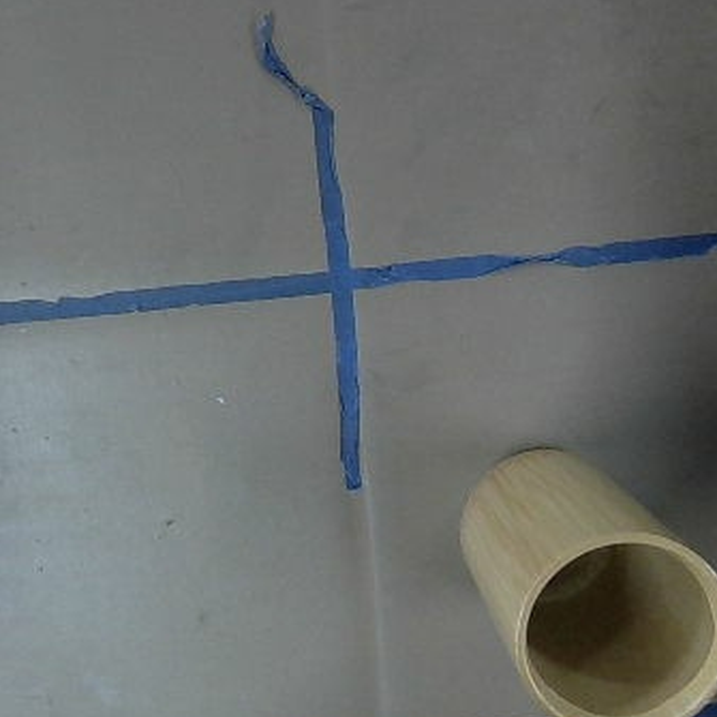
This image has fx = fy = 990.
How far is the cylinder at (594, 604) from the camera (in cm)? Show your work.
Actual size ~ 14.1 cm
Opposite edges: (477, 486), (699, 709)
Size in the image = sqrt((699 - 477)**2 + (709 - 486)**2) = 315 px
Depth = focal length * actual size / size in the image = 990 * 14.1 / 315 = 44.3 cm
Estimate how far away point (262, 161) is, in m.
0.45
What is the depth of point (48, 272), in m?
0.46
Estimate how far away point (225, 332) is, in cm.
46.6
